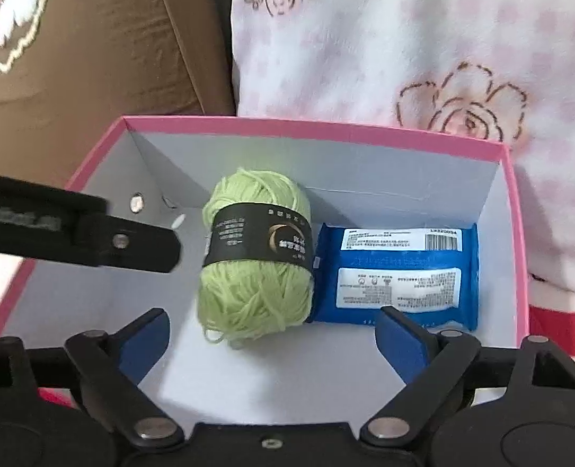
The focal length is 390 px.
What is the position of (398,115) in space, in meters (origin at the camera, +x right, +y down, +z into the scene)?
(0.067, -0.070, 0.223)

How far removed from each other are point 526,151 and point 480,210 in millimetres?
50

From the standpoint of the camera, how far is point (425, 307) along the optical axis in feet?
0.747

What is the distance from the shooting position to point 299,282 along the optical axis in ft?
0.714

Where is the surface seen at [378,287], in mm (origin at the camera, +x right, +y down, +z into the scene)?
(57, 34, 242)

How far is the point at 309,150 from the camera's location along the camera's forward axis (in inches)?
9.22

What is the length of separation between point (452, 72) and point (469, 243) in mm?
109

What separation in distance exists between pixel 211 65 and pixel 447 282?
0.755 feet

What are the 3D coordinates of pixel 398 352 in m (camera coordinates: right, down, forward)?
(0.032, 0.034, 0.108)

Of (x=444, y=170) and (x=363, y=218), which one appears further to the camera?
(x=363, y=218)

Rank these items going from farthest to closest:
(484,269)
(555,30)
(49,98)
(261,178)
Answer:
(49,98) → (261,178) → (484,269) → (555,30)

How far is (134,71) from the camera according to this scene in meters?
0.260

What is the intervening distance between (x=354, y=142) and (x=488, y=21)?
0.354 feet

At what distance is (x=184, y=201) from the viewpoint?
0.315 meters

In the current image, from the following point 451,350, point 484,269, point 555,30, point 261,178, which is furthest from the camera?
point 261,178

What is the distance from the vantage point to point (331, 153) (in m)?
0.232

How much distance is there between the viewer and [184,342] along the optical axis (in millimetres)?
254

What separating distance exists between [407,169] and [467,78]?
67 millimetres

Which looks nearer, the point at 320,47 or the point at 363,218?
the point at 320,47

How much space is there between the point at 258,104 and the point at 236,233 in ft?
0.347

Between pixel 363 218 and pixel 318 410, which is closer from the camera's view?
pixel 318 410

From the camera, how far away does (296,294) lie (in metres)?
0.217

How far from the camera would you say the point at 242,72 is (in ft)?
0.930
